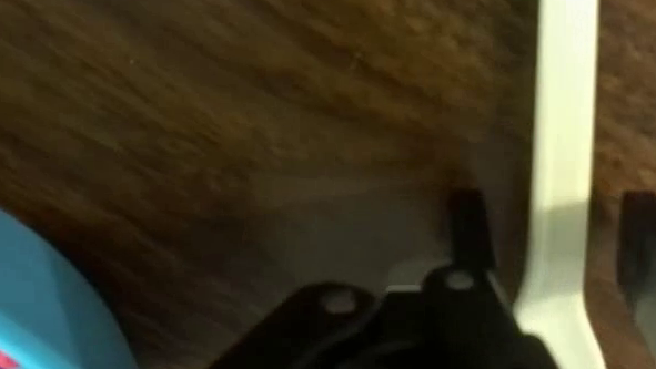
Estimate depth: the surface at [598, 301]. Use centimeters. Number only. 18.6
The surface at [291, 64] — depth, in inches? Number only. 6.3
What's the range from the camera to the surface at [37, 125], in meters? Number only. 0.165
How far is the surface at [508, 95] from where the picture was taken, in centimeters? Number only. 16.3
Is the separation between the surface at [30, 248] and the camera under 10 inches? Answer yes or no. Yes
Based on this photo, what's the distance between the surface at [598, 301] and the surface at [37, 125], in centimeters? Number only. 12.8
